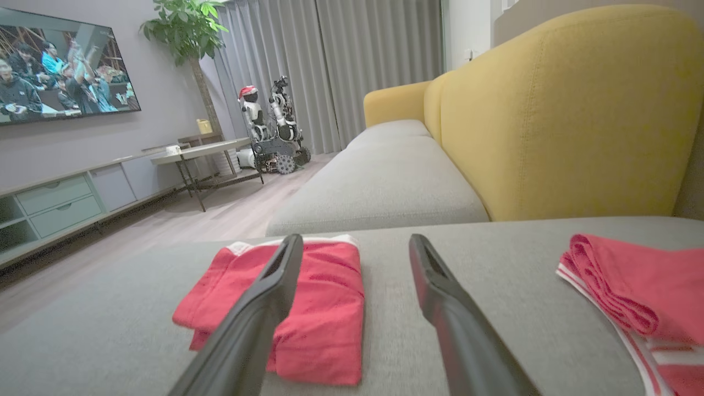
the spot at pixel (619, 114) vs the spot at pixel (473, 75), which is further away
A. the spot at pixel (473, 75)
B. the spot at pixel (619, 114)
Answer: A
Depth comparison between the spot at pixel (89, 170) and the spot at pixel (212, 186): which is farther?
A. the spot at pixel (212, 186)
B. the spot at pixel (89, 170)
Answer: A
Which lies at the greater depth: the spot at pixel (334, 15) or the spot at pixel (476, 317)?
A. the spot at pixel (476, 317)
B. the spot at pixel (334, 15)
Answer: B
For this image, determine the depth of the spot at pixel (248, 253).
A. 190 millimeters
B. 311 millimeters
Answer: B
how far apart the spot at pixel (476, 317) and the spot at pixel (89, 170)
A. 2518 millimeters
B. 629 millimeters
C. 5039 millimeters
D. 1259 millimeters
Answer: A
